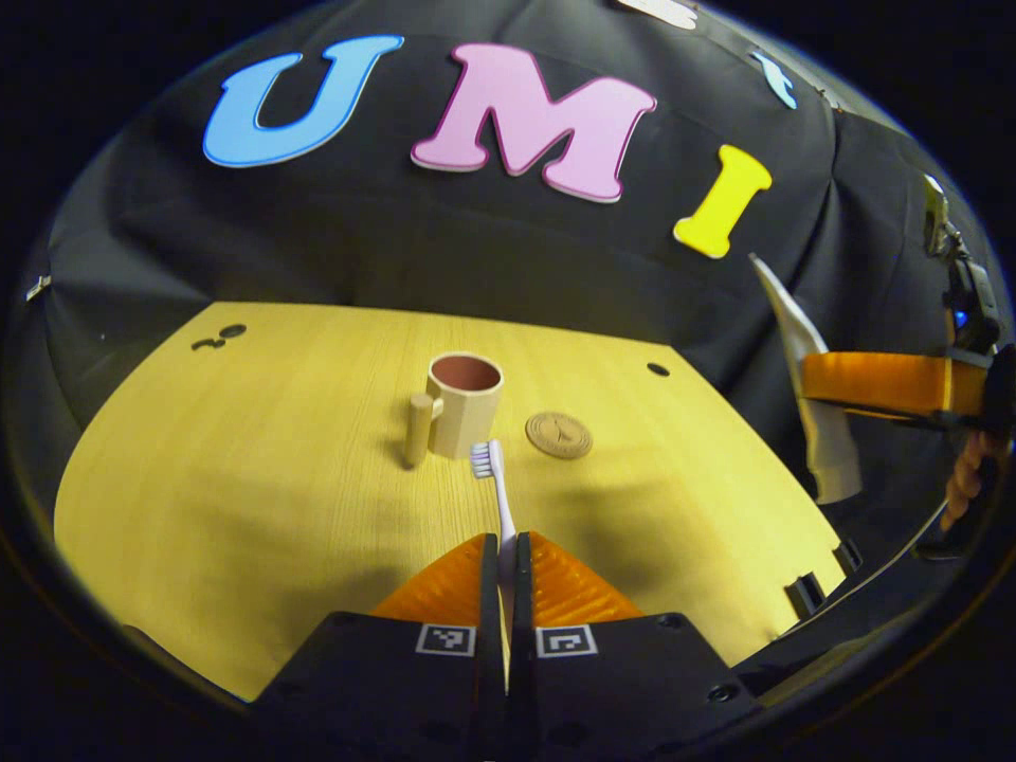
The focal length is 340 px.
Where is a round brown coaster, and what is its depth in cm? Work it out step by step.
Position in the image: (559, 435)
Opposite edges: (525, 424), (591, 446)
Span in pixels = √((591 − 525)² + (446 − 424)²) = 70 px
True span ≈ 8.9 cm
Distance = focal length × true span ÷ span in pixels = 340 × 8.9 ÷ 70 = 43.2 cm
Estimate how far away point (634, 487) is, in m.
0.36
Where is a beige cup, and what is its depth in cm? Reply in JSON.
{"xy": [465, 402], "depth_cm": 29.4}
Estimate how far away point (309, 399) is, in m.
0.35
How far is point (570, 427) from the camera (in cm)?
43.3
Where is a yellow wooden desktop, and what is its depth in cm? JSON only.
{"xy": [257, 497], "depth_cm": 22.8}
